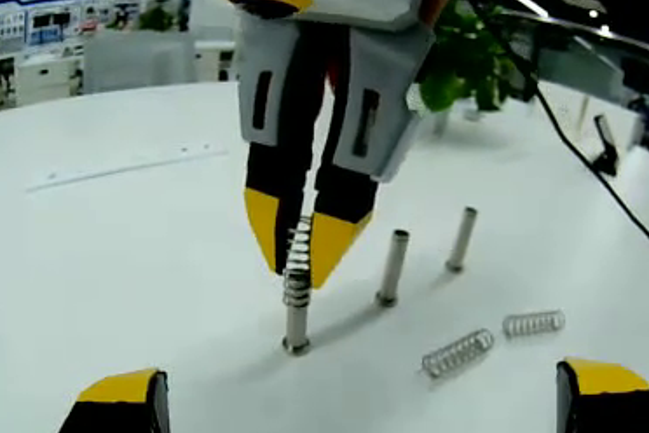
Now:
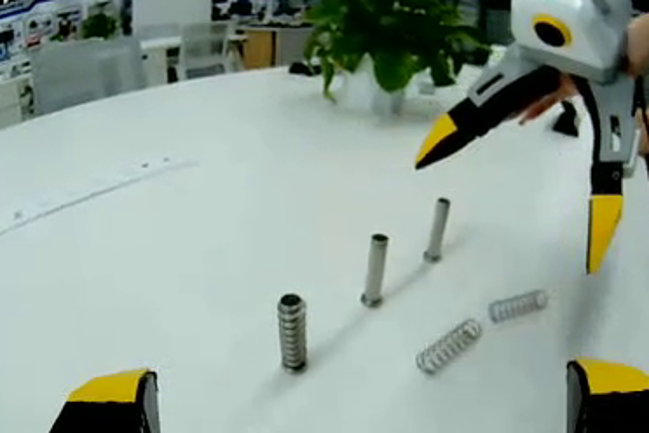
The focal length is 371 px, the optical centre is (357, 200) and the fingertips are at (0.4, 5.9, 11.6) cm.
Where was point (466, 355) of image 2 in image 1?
[475, 365]
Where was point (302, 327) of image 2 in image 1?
[306, 306]
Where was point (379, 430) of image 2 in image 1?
[374, 426]
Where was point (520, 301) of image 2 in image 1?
[537, 319]
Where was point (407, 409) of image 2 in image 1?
[408, 412]
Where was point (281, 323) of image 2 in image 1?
[287, 300]
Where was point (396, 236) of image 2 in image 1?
[420, 243]
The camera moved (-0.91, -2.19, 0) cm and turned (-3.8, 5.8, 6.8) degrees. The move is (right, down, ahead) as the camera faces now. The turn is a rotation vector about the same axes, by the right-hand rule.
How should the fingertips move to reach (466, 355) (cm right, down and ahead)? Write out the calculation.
In image 1: (475, 365)
Lens distortion: significant, but it mostly cancels in the depth
With the camera's turn undone = (475, 365) rotated by (3.8, -5.8, -6.8) degrees = (449, 320)
Shift in y = 320 - 355 = -35 px
Pixels from centre = 320 - 200 = 120 px
Depth = (focal length × move down - pixels from centre × move ahead) / shift = (371 × (-2.19) - 120 × 0) / (-35) = (-812.49 - 0) / (-35) = -812.49 / (-35) = 23.2 cm
Right of the camera ≈ 7.5 cm
Down from the camera ≈ 10.7 cm
From the fingertips = (right, down, depth) - fingertips = (7.5, 10.7, 23.2) - (0.4, 5.9, 11.6) = (7.1, 4.8, 11.6) cm
Would closing now pinch that exact spot? no
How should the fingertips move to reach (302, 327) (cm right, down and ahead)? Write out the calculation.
In image 1: (306, 306)
Lens distortion: too large to triangulate
Estimated depth ≈ 19.7 cm
Right of the camera ≈ -3.1 cm
Down from the camera ≈ 7.1 cm
From the fingertips = (right, down, depth) - fingertips = (-3.1, 7.1, 19.7) - (0.4, 5.9, 11.6) = (-3.5, 1.2, 8.1) cm
Would closing now pinch that exact spot? no
